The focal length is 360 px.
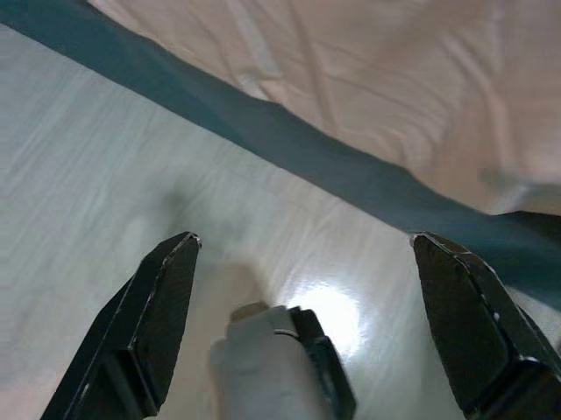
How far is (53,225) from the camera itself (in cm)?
47.4

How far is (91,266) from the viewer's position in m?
0.463

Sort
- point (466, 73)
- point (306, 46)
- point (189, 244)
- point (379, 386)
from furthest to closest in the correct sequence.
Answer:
1. point (379, 386)
2. point (306, 46)
3. point (466, 73)
4. point (189, 244)

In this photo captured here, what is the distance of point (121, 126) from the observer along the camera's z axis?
0.515 meters

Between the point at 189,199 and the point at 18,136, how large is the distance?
10.25 inches

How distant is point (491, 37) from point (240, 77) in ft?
0.727

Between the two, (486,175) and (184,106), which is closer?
(486,175)

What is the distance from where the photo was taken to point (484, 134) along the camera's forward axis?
234 mm

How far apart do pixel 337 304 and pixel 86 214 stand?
358 millimetres

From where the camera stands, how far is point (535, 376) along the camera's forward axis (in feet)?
0.213

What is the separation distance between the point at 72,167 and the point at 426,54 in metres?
0.475

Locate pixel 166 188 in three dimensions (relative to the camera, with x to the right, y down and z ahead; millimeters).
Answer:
(-162, -29, 496)

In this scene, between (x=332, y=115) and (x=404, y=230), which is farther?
(x=404, y=230)

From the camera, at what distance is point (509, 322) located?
2.82 inches

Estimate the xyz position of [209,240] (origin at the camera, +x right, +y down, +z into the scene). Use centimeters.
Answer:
(-9.9, 4.2, 48.1)

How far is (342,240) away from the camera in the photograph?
0.494 meters

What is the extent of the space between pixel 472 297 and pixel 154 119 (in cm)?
51.9

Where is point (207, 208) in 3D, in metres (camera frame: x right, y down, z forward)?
(-0.104, -0.001, 0.492)

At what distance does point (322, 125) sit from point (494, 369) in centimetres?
29.8

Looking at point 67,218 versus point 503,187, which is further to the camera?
point 67,218

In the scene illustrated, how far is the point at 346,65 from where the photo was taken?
0.844 ft

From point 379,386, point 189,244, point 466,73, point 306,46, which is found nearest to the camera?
point 189,244

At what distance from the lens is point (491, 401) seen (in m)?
0.072
